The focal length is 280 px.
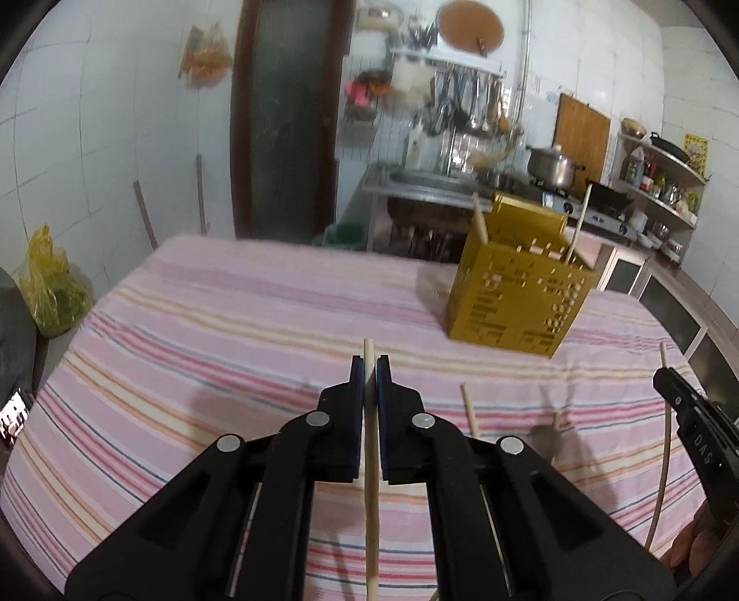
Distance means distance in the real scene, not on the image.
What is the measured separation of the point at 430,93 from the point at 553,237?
1195 millimetres

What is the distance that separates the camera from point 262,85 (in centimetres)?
117.6

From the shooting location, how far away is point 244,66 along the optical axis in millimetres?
1094

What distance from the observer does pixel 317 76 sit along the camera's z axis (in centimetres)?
115.5

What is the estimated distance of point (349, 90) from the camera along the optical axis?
1170 mm

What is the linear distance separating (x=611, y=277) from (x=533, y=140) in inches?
33.24

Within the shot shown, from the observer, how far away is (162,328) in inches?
10.68

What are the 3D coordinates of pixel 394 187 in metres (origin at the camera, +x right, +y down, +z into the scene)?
(0.086, -0.367, 0.938)

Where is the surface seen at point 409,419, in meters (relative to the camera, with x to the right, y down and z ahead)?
(0.012, 0.036, 0.076)

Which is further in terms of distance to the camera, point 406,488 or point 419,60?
point 419,60

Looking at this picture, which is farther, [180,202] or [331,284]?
[180,202]

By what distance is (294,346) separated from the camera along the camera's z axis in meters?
0.29

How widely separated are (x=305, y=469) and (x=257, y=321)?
27.9 cm

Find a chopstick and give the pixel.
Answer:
(371, 486)

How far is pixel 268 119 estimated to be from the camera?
4.258ft

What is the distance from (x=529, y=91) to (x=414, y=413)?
1739 millimetres

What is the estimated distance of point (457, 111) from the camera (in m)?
1.10

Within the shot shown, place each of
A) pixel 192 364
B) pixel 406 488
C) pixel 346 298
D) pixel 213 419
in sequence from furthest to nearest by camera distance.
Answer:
pixel 346 298
pixel 192 364
pixel 213 419
pixel 406 488
